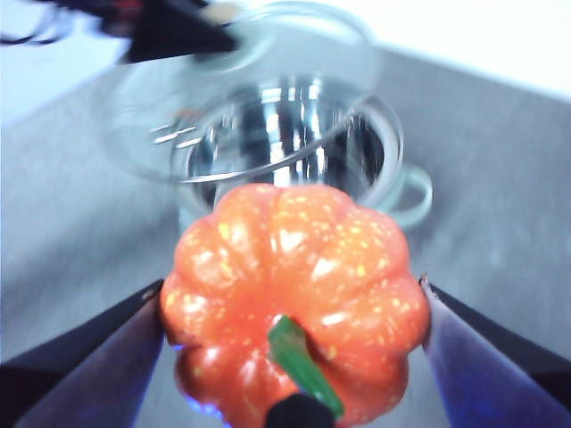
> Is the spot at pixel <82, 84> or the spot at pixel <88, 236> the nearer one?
the spot at pixel <88, 236>
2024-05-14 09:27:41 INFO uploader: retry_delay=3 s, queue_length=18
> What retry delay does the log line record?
The log line records a retry delay of 3 s.
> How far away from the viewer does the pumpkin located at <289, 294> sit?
3.7 inches
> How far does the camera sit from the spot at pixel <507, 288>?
17.3 inches
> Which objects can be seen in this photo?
A pumpkin, a pot, a clear lid and grippers
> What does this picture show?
A gripper holds a shiny orange pumpkin with a green stem in front of a metal pot, while a clear lid is held up over the pot.
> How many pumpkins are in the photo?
One pumpkin
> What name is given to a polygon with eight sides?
A polygon with eight sides is called an octagon.
